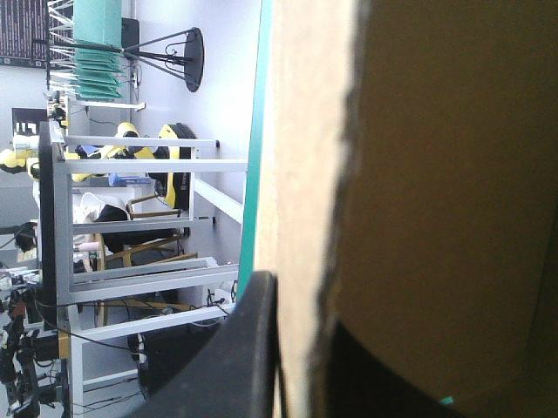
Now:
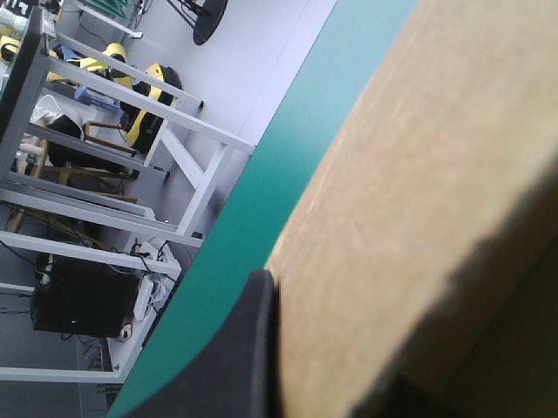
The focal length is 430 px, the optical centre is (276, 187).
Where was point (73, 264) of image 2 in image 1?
[161, 334]
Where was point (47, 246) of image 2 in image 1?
[133, 327]
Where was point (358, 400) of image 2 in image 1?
on the gripper
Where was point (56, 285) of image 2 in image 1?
[153, 359]
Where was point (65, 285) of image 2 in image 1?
[162, 356]
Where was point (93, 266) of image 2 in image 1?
[180, 330]
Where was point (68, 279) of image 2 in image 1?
[162, 349]
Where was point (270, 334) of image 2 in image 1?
on the gripper
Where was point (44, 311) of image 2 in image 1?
[152, 387]
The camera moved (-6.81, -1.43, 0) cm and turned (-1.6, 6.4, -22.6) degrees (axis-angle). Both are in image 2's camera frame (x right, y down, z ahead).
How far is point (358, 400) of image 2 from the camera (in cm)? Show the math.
Match in image 1: it moves with the camera, so can't triangulate
Depth by eye ~ 6.0 cm
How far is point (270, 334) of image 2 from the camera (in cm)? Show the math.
Match in image 1: it moves with the camera, so can't triangulate
Depth by eye ~ 8.9 cm
